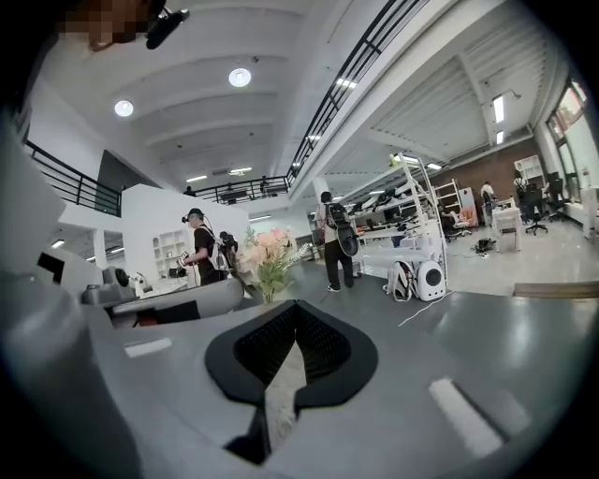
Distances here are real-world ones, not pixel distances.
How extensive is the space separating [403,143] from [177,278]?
19.617 feet

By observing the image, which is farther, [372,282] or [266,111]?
[266,111]

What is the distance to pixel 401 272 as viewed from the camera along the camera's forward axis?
4.641 ft

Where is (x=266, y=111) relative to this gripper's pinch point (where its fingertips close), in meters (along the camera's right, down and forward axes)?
(-1.249, -4.853, 4.311)

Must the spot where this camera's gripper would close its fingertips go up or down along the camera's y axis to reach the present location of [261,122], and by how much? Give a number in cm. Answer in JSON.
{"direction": "up", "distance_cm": 473.7}

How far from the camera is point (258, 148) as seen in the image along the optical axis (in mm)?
6397

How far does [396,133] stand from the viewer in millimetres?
2184

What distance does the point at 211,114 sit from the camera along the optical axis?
12.277 feet

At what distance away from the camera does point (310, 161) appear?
314.6 cm

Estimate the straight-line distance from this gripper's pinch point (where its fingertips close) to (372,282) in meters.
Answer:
2.48

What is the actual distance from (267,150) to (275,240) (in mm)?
8003

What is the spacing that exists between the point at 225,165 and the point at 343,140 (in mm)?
7202

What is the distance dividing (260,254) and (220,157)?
8.10 meters

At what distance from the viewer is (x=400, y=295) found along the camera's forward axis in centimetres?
144.9

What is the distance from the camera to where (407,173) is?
1.34m

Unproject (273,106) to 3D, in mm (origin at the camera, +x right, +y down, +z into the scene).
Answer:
(-938, -4888, 4231)

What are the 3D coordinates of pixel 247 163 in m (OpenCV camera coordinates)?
(-2.913, -4.088, 7.336)

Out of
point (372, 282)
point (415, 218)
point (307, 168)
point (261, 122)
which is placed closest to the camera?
point (415, 218)

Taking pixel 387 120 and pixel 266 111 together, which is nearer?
pixel 387 120

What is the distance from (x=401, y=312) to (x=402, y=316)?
0.07 meters

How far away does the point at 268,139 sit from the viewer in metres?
6.00

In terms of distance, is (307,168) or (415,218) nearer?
(415,218)

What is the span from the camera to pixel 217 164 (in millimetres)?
6566

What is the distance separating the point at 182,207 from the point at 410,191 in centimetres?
467.9

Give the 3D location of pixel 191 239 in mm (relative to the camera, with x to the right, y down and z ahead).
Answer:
(-2674, 113, 3038)

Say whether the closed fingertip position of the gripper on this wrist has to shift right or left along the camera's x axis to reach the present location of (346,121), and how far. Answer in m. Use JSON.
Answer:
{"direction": "right", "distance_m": 0.779}

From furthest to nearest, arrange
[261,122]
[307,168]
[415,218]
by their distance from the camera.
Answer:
[261,122], [307,168], [415,218]
